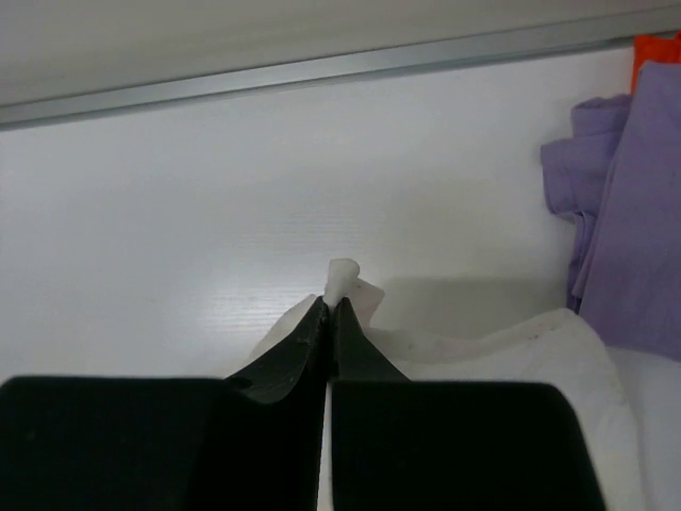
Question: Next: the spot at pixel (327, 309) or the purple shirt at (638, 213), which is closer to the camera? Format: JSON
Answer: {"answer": "spot at pixel (327, 309)"}

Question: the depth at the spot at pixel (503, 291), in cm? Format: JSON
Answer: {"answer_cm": 36.6}

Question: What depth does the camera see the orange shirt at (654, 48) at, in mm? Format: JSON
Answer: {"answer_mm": 330}

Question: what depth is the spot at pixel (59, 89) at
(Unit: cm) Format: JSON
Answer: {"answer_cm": 49.9}

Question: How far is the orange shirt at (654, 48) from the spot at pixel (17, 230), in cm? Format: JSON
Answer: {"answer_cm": 68.3}

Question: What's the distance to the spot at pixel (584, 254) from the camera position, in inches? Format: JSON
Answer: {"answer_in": 12.8}

